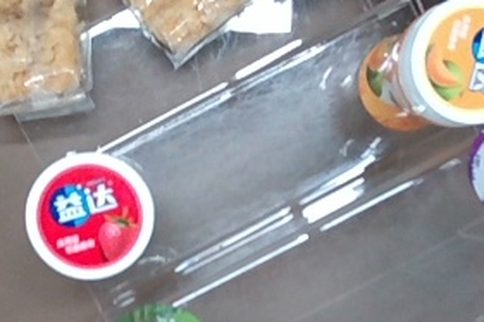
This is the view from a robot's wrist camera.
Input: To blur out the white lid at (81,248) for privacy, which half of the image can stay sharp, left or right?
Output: right
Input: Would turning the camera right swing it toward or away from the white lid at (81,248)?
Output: away from
